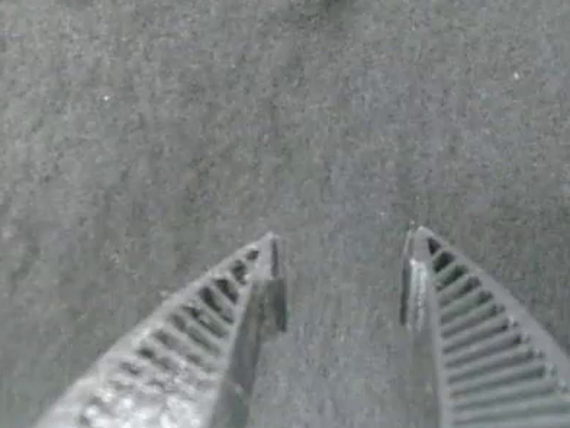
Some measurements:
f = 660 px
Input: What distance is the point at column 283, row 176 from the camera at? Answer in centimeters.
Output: 17.1 centimeters.
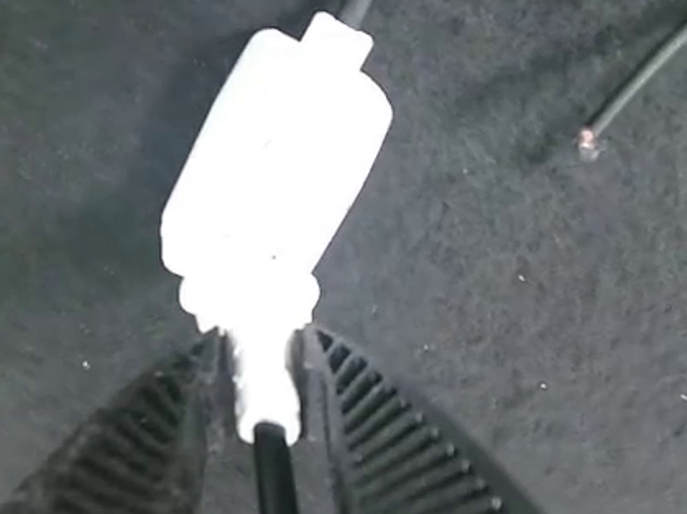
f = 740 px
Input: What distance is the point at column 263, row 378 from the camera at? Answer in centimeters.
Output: 12.4 centimeters.
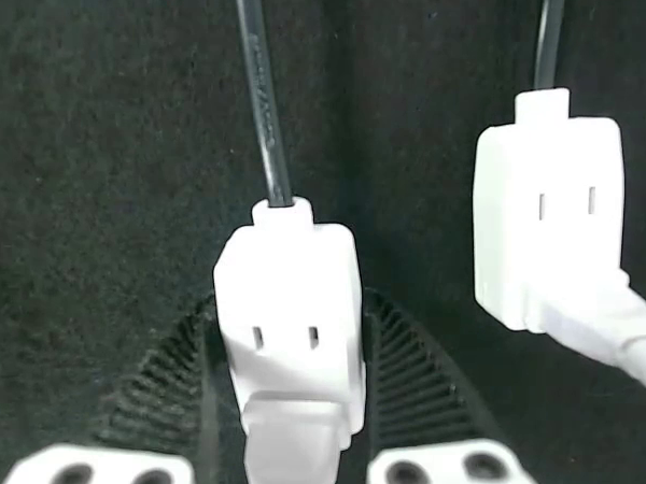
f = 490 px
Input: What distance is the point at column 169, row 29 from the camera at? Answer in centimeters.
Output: 11.7 centimeters.
